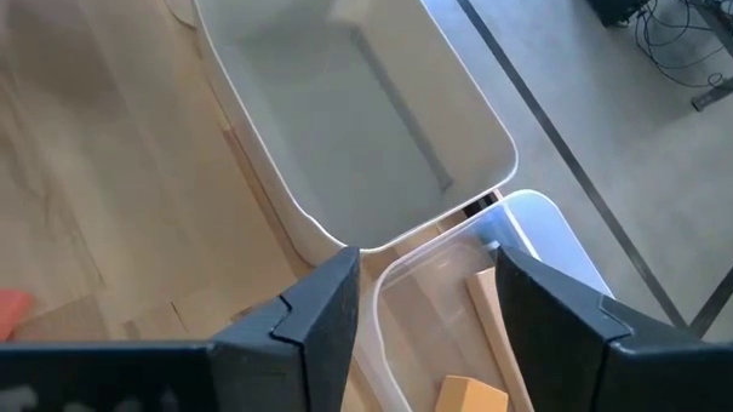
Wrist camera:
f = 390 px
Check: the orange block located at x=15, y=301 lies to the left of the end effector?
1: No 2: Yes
2: Yes
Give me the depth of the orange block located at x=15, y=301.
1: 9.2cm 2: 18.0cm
2: 18.0cm
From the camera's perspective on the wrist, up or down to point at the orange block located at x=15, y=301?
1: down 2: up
1: down
